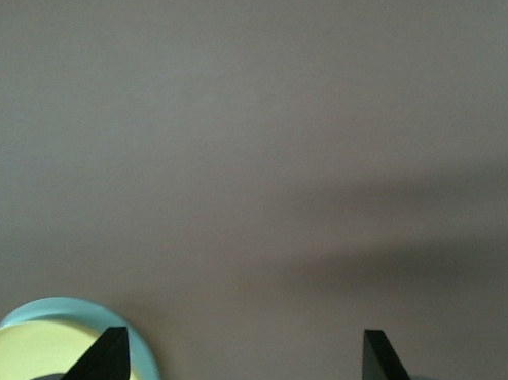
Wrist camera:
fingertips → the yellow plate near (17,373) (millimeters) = 337
